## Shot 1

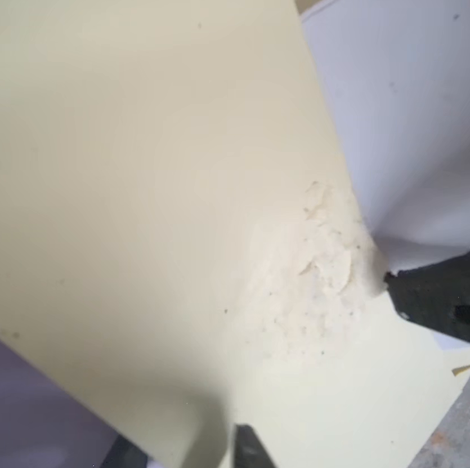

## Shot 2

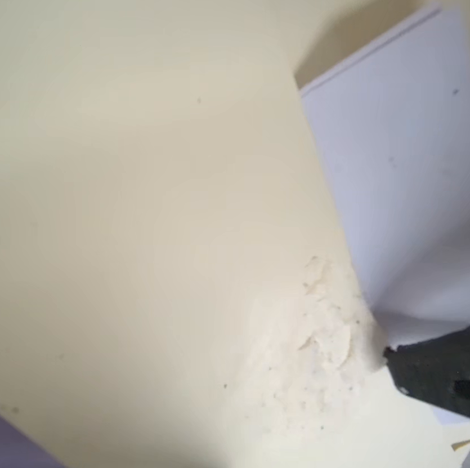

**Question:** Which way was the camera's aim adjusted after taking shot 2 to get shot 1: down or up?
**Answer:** down

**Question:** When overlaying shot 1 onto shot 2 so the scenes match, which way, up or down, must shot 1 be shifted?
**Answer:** down

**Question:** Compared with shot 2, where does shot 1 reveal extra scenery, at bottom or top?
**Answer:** bottom

